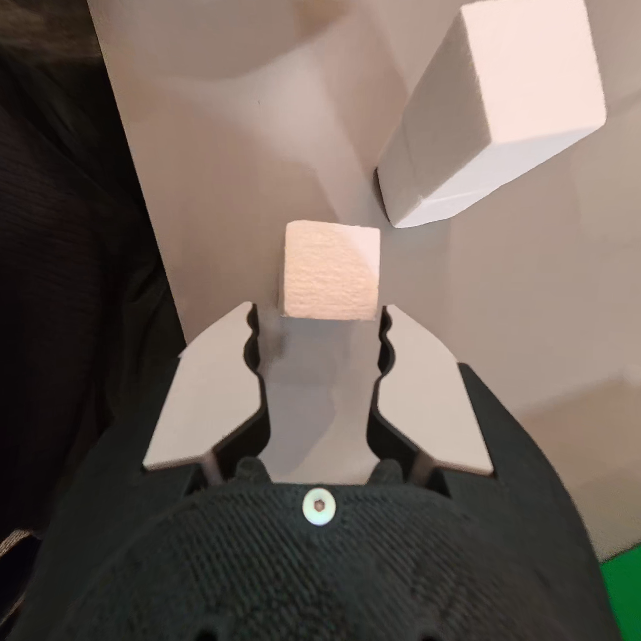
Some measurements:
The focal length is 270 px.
distant one of the point at <78, 444>, the point at <306, 307>:
point at <78, 444>
straight-line distance the point at <191, 268> to the point at <78, 444> (inches):
6.5
measured depth of the point at <44, 360> (inches):
6.8
lens-to-point at <511, 305> distance (inches):
8.1
distance the point at <5, 410> to the point at <591, 16> (inches):
19.8
depth reading for the point at <591, 16> (inches):
8.4
sensor-to-point at <5, 410> distance (inches):
6.3
